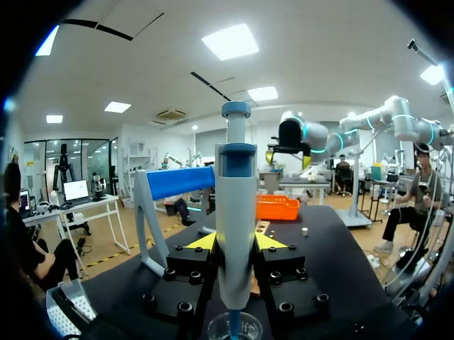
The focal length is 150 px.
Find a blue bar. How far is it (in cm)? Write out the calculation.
Pixel: (171, 182)
Opposite edges: (179, 168), (184, 192)
Apparent size = √((184 - 179)² + (192 - 168)²) = 25 px
Physical size ≈ 6.5 cm
Distance from the camera = focal length × physical size / apparent size = 150 × 6.5 / 25 = 39.0 cm
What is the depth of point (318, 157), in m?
0.56
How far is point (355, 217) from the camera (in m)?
1.88
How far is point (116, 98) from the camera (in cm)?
211.0
